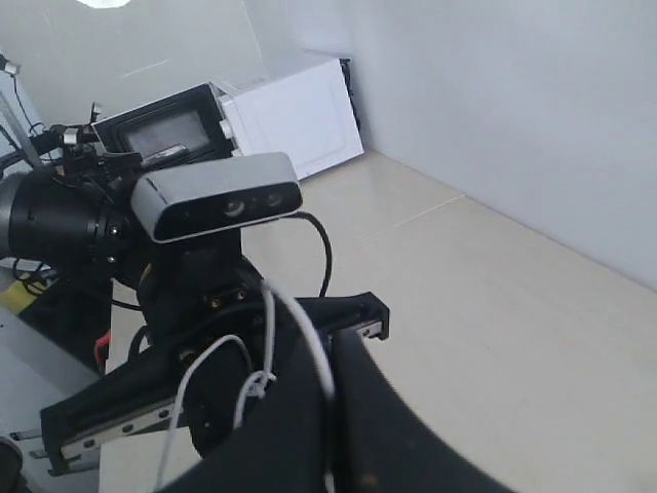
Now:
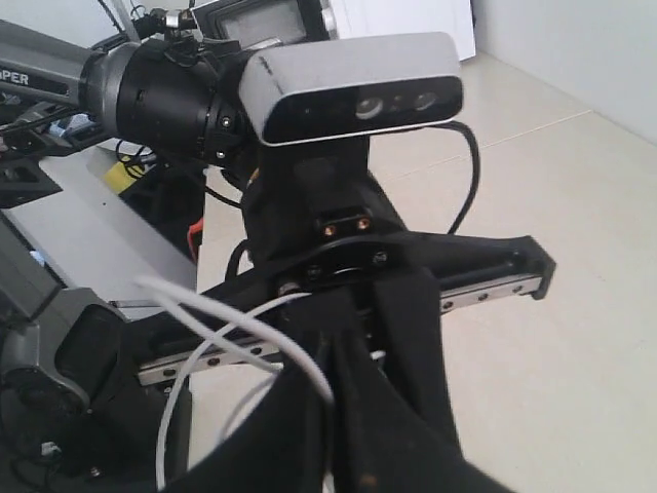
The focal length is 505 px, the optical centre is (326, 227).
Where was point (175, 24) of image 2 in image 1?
[72, 141]
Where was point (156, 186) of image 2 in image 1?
[59, 301]
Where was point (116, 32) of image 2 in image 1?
[12, 150]
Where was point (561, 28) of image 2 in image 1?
[427, 128]
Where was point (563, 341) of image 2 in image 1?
[455, 410]
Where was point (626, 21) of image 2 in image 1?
[474, 122]
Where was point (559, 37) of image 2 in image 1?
[428, 136]
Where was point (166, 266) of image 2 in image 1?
[73, 386]
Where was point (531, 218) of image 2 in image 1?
[420, 296]
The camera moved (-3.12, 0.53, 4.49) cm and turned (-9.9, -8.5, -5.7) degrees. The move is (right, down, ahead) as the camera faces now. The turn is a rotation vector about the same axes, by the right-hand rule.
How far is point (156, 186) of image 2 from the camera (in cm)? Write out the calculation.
Match in image 1: (59, 301)
Lens distortion: small
Corrected for the turn = (59, 301) rotated by (9.9, 8.5, 5.7) degrees = (148, 190)
Parallax in x = 148 - 156 = -8 px, too small to triangulate
Estimated depth: about 130.1 cm
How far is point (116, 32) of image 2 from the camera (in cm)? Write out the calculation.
Match in image 1: (12, 150)
Lens distortion: small
Corrected for the turn = (12, 150) rotated by (9.9, 8.5, 5.7) degrees = (109, 40)
Parallax in y = 40 - 32 = 8 px, too small to triangulate
Estimated depth: about 155.5 cm
